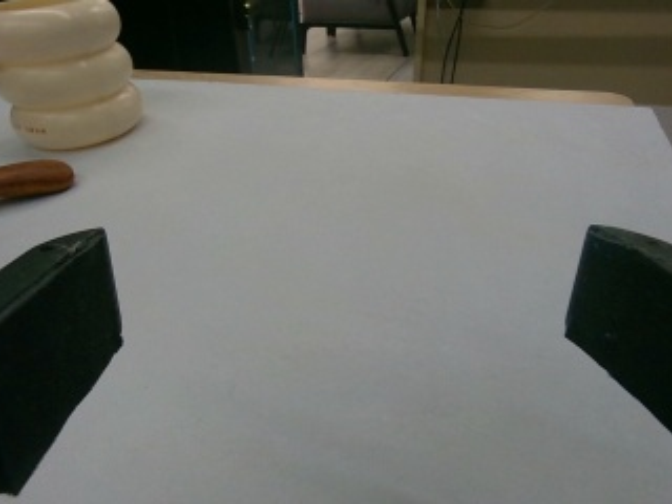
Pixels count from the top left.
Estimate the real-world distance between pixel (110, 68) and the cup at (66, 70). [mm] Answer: 31 mm
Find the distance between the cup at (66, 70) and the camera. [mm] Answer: 316 mm
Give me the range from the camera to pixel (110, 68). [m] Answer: 0.335 m
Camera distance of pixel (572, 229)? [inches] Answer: 9.3 in
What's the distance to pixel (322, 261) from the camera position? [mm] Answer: 223 mm
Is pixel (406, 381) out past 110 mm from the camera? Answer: yes
